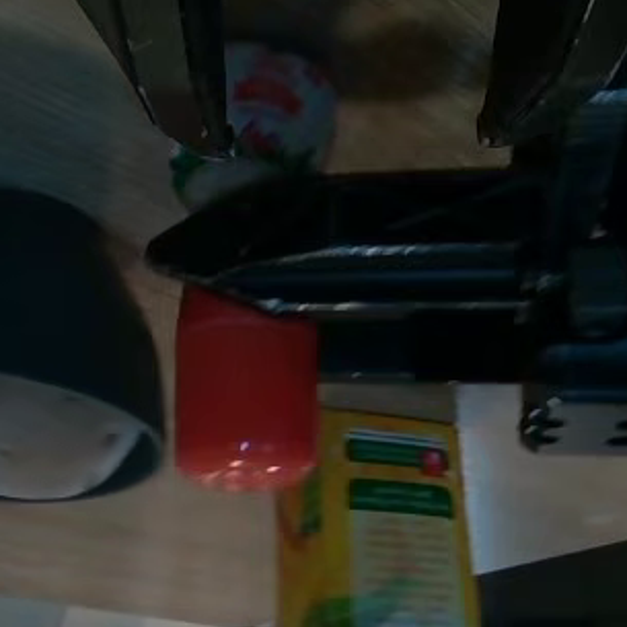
### Can the hand, opened 6 centimeters, get around the red cap at (245, 379)?
Yes.

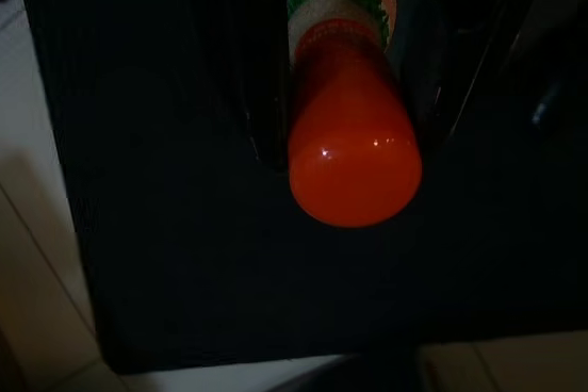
### Can the hand, opened 5 centimeters, get around the orange cap?
Yes.

